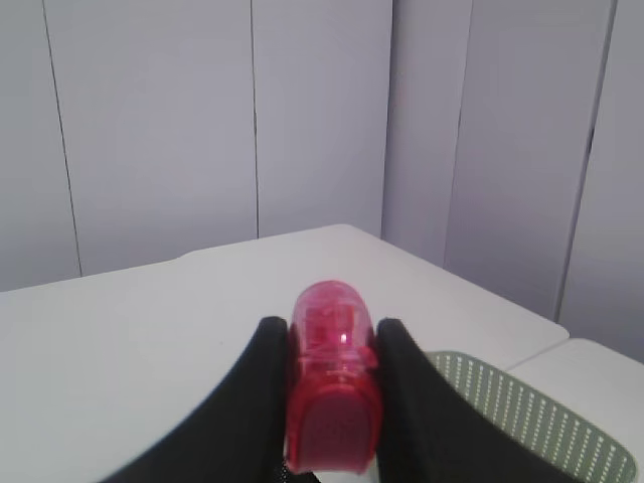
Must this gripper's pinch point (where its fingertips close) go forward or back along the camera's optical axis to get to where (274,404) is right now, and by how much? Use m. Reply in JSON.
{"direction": "back", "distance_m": 0.028}

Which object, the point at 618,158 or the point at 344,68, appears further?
the point at 344,68

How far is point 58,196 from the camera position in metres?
0.939

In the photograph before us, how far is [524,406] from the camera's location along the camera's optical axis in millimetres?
480

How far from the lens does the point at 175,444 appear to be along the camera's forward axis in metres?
0.070

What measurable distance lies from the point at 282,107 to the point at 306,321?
42.34 inches

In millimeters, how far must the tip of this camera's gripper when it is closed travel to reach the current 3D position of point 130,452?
467

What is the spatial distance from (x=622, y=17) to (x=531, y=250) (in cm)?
45.6

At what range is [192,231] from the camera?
111.1 cm

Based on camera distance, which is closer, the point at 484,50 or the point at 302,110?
the point at 484,50

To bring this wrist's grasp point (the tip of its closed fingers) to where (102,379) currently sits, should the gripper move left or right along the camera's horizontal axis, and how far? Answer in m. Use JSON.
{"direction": "left", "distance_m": 0.271}

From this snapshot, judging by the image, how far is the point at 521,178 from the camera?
1035 mm

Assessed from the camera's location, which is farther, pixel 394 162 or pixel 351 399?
pixel 394 162

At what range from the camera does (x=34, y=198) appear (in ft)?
3.013

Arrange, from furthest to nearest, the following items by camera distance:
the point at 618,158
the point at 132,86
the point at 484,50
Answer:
the point at 484,50 → the point at 132,86 → the point at 618,158

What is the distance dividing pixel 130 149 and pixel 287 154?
35.7cm

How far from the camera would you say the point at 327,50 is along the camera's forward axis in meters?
1.157

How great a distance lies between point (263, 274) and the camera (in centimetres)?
92.0

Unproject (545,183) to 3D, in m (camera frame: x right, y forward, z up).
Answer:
(0.440, 0.986, 0.082)

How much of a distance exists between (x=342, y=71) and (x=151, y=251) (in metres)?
0.610

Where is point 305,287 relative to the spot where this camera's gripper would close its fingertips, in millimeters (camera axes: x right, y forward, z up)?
(-35, 753, -79)

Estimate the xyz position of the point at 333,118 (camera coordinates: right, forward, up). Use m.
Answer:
(0.025, 1.226, 0.265)

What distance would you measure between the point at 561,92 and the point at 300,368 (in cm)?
98.3

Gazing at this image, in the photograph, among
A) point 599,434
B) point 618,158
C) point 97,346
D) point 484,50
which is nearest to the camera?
point 599,434

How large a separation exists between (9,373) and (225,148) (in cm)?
62.1

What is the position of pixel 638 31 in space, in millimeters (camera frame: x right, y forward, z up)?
(501, 792, 308)

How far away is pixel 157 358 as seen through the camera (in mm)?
651
